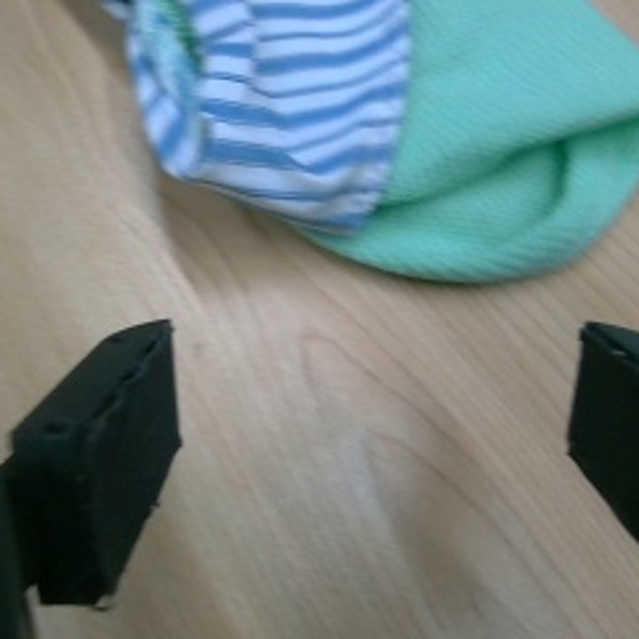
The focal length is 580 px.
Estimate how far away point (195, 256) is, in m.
0.146
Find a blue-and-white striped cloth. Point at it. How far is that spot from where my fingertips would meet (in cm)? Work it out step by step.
Where the fingertips would meet: pixel (369, 352), depth ≈ 11.2 cm
Blue-and-white striped cloth: pixel (272, 75), depth ≈ 14.3 cm
Forward = object depth - fingertip depth = 14.3 - 11.2 = 3.1 cm
Right of the fingertips ≈ -2.1 cm
Down from the fingertips ≈ -6.7 cm
Straight-line distance = √(forward² + right² + down²) = √(3.1² + (-2.1)² + (-6.7)²) = 7.7 cm
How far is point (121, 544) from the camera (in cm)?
7.2
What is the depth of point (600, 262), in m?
0.160
